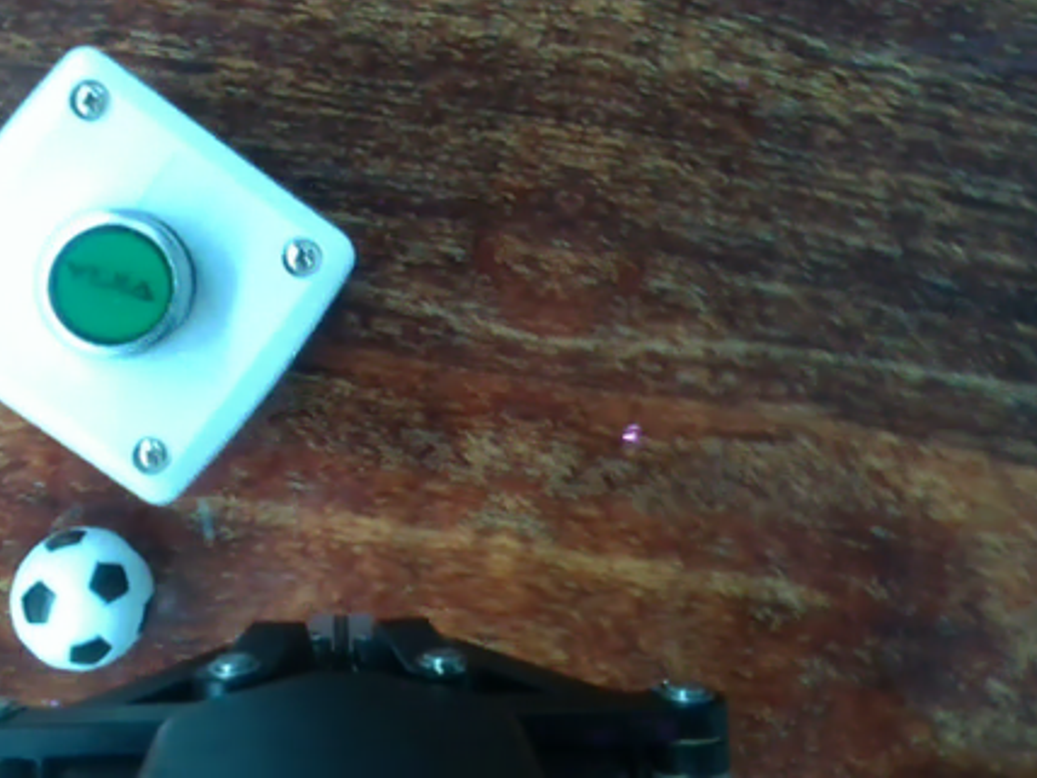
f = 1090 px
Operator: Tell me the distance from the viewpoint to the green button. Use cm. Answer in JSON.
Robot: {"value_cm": 21.0}
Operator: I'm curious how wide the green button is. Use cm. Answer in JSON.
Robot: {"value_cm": 2.3}
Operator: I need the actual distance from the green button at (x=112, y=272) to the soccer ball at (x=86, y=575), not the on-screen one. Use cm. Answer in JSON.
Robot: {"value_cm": 9.7}
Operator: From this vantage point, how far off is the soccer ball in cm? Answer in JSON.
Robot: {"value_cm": 27.2}
